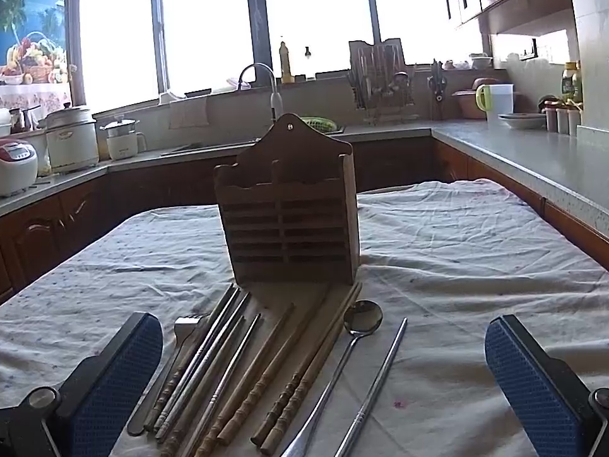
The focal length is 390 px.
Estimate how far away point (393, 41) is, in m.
1.703
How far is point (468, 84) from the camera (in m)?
1.766
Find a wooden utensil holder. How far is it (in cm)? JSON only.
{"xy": [291, 212], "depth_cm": 38.3}
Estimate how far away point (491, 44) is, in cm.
182.5
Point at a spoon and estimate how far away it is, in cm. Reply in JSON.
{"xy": [361, 317], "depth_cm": 30.9}
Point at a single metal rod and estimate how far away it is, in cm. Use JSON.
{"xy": [364, 414], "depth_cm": 21.2}
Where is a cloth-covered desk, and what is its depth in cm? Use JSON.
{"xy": [471, 250], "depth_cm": 42.4}
